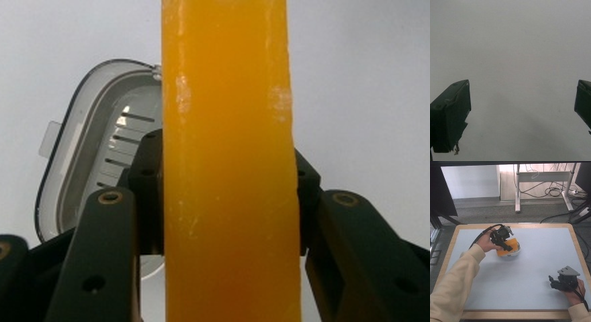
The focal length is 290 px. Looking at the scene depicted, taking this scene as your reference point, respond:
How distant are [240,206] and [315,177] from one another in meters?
0.025

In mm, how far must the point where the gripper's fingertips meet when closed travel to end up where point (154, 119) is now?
91

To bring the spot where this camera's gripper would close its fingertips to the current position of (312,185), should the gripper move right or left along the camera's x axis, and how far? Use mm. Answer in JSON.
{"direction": "right", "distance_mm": 31}

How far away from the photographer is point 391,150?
0.227 meters

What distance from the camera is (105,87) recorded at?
187mm

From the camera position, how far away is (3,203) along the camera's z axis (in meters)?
0.207

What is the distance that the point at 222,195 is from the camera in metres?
0.074

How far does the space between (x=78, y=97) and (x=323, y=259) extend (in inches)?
5.84

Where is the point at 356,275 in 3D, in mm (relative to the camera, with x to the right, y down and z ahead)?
(27, 22, 58)

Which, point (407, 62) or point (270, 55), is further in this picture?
point (407, 62)

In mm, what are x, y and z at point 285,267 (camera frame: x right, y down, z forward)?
(18, 27, 75)

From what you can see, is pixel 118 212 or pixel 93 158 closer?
pixel 118 212

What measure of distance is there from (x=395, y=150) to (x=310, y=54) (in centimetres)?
9.8

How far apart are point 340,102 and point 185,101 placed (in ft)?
0.620

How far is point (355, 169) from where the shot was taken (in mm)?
223

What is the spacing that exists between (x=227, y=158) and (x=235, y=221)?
1.6 cm

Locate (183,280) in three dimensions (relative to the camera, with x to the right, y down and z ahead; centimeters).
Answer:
(-0.8, 3.0, 7.2)

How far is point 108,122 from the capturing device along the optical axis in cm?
19.3

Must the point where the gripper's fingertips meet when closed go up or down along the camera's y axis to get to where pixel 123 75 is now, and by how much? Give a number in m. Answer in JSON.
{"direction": "up", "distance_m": 0.051}

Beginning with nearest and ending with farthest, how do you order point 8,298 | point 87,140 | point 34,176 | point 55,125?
1. point 8,298
2. point 55,125
3. point 87,140
4. point 34,176

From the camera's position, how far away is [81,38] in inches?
9.09

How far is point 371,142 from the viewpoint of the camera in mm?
227

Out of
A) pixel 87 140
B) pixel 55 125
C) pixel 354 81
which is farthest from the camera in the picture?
pixel 354 81

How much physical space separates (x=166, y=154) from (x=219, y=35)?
3.5 cm

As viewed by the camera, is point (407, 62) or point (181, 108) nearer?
point (181, 108)

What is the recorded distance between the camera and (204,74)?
76 mm

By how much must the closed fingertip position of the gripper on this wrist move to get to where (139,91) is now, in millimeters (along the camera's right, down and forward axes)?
(-48, -43, 87)
